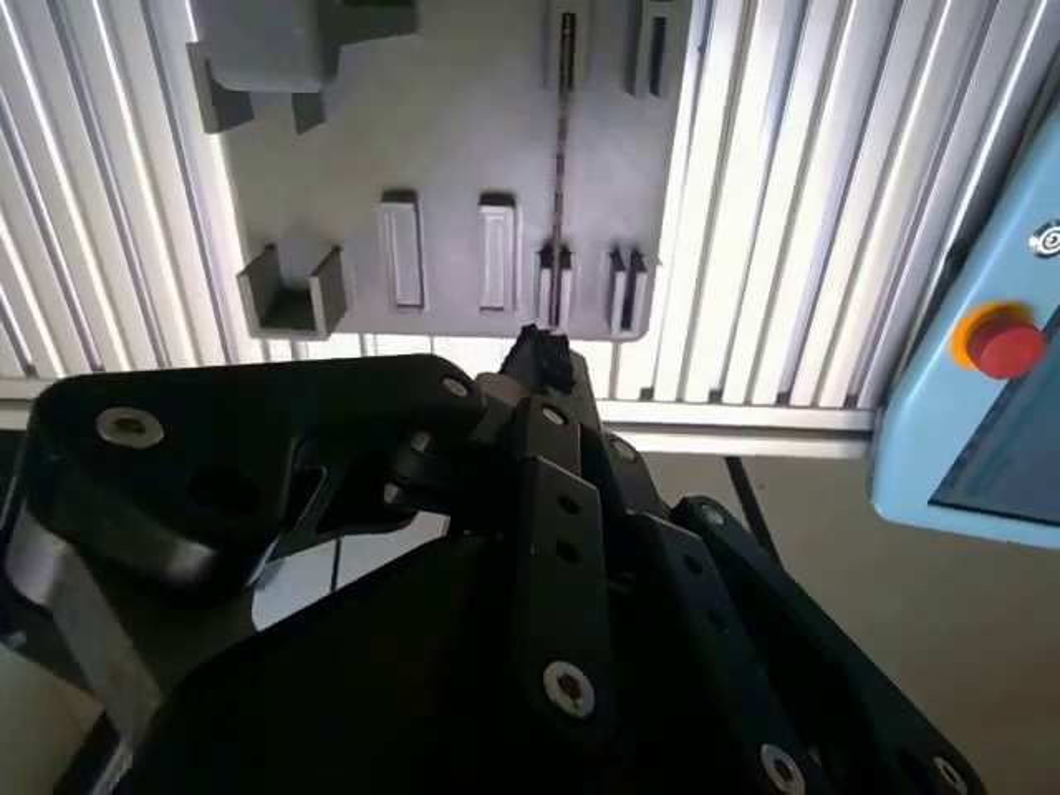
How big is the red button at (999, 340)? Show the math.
Physical size ≈ 3.0 cm
Opposite edges: (982, 323), (1029, 370)
Size in pixels = √((1029 − 982)² + (370 − 323)²) = 66 px
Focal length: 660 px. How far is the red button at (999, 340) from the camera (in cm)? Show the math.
Depth = focal length × physical size ÷ size in pixels = 660 × 3.0 ÷ 66 = 30.0 cm
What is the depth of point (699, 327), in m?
0.355
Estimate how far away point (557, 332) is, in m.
0.347
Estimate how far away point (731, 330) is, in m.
0.357
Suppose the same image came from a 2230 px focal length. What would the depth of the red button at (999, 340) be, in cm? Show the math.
Depth = focal length × physical size ÷ size in pixels = 2230 × 3.0 ÷ 66 = 101.4 cm
